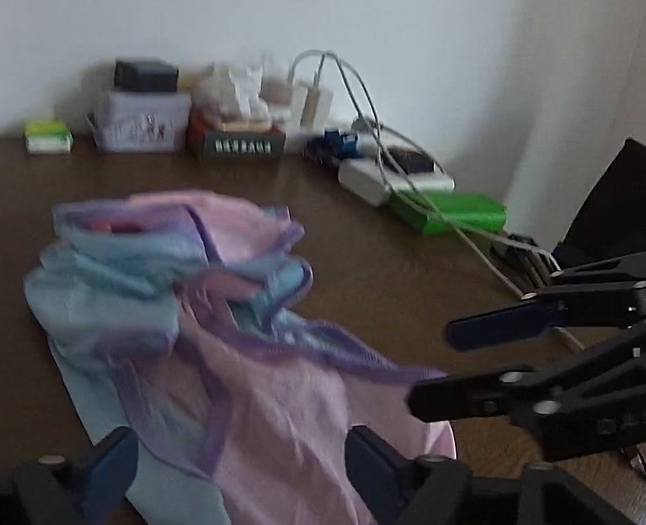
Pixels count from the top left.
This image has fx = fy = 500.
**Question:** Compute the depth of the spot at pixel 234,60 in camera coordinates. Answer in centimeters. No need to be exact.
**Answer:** Approximately 61 centimeters.

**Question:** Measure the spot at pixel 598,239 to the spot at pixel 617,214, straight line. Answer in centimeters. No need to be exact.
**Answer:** Approximately 6 centimeters.

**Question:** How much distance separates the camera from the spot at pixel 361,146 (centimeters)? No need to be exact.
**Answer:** Approximately 61 centimeters.

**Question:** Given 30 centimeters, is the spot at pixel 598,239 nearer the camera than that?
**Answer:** No.

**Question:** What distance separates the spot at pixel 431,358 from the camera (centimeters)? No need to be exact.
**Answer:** Approximately 33 centimeters.

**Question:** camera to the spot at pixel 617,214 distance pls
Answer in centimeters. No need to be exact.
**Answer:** Approximately 81 centimeters.

